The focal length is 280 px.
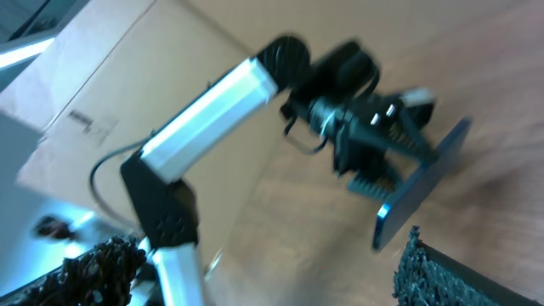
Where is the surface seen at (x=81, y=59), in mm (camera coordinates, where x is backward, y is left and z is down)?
(-887, 612, -299)

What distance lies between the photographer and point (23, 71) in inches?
32.60

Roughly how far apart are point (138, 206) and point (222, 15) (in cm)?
80.6

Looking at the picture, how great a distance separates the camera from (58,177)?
84.3 centimetres

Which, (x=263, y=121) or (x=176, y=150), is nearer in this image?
(x=176, y=150)

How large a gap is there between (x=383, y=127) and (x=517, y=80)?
0.896 ft

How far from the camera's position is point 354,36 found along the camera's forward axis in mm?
707

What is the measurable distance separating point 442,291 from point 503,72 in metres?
0.481

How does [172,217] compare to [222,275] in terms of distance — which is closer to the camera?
[172,217]

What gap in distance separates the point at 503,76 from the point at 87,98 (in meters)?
1.050

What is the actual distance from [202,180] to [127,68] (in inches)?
18.32

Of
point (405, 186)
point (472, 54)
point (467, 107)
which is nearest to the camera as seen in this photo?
point (405, 186)

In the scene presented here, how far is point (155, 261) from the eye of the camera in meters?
0.347

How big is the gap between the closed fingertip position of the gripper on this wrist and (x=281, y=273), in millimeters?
566

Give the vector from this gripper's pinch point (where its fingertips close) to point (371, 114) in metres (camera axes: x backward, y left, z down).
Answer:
(-0.177, -0.100, -0.072)

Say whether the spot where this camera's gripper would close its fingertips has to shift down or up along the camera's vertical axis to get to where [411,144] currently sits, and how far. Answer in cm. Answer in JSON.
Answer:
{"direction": "up", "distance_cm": 4.2}

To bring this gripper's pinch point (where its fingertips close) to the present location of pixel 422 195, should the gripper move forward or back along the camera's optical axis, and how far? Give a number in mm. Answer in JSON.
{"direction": "forward", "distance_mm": 191}

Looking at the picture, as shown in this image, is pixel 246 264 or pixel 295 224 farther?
pixel 246 264

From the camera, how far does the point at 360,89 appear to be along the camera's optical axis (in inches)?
15.29

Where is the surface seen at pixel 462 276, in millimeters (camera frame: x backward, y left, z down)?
(-67, -48, 31)

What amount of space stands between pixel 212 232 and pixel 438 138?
0.816 m

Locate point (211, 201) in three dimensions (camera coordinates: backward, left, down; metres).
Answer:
(-1.019, 0.215, 0.185)

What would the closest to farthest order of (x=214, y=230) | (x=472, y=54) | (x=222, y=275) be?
(x=472, y=54) → (x=222, y=275) → (x=214, y=230)

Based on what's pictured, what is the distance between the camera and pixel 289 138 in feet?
3.336

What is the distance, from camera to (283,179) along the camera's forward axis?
0.868 meters

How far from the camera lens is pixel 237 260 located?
837mm

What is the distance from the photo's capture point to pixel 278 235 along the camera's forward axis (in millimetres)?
714
